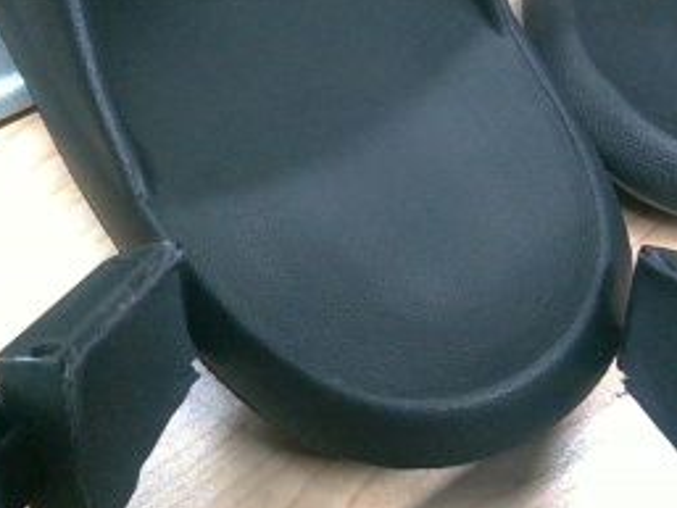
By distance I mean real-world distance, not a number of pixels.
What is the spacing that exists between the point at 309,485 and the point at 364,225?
0.050 m

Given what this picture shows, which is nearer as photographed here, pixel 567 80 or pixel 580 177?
pixel 580 177

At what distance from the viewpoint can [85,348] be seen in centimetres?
6.3

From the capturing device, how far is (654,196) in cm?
12.0

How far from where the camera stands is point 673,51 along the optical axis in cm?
13.3

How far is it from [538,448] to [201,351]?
66 mm

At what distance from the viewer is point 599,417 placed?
110mm

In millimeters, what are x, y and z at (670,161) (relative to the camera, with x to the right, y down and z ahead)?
(70, -19, 117)

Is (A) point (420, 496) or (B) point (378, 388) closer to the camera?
(B) point (378, 388)

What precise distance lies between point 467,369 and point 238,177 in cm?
5.0

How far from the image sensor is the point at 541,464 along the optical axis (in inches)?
4.21

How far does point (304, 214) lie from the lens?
100 millimetres

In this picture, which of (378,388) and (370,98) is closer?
(378,388)

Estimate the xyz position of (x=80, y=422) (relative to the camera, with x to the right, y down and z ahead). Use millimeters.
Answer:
(-28, 18, 62)

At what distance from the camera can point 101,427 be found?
0.066 metres

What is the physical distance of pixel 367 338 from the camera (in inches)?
3.60

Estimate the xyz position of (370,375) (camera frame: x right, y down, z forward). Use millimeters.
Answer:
(5, 18, 86)

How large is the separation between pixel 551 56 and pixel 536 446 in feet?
0.271

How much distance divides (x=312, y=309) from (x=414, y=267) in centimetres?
1.9

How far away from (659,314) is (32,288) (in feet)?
0.411

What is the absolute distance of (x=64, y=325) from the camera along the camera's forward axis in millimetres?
66
